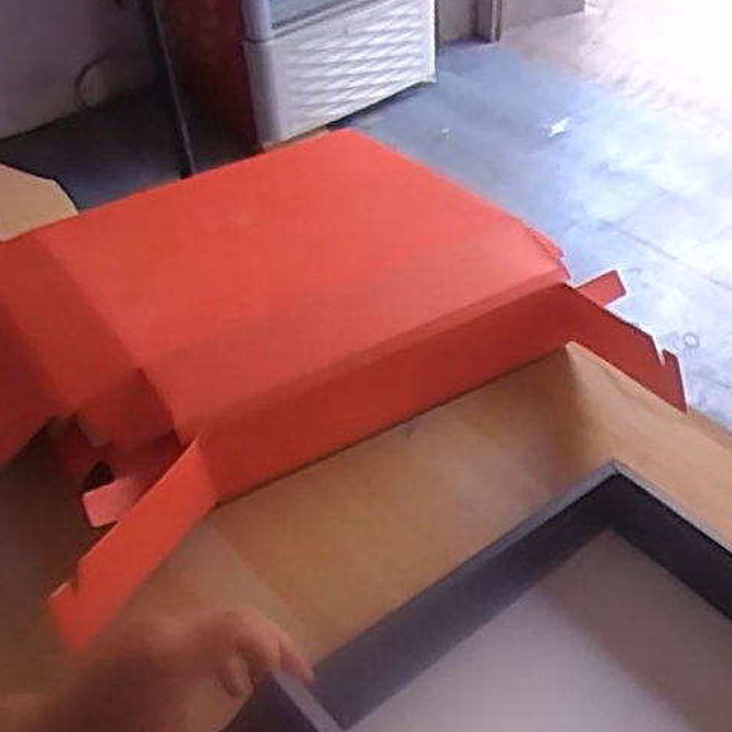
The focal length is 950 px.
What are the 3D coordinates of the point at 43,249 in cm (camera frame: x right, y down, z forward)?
(-31.7, -11.4, 95.2)

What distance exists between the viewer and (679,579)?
0.664 meters

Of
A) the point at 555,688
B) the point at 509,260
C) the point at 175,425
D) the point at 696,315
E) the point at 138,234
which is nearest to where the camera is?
the point at 555,688

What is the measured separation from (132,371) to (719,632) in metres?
0.465

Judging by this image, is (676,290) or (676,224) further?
(676,224)

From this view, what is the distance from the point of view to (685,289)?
235.6 centimetres

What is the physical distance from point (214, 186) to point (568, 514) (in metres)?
0.562

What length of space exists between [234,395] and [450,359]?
190 mm

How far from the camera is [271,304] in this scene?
31.71 inches

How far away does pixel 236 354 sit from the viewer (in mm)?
759

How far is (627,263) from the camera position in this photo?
8.121 feet

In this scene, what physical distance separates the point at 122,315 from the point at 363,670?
0.388 meters

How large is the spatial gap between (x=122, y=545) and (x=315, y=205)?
1.357 ft

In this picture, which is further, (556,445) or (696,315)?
(696,315)

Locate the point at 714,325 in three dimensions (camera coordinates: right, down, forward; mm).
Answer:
(822, -95, 2232)

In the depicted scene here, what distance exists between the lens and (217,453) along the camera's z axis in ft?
2.395

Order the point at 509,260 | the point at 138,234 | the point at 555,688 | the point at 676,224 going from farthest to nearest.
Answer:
1. the point at 676,224
2. the point at 138,234
3. the point at 509,260
4. the point at 555,688

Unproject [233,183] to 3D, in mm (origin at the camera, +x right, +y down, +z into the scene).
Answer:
(-141, -194, 1026)

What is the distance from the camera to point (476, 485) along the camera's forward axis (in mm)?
757

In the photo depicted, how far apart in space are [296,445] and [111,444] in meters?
0.143

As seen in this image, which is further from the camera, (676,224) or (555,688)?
(676,224)

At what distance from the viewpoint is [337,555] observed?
0.727 metres

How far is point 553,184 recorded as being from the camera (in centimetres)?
287.3
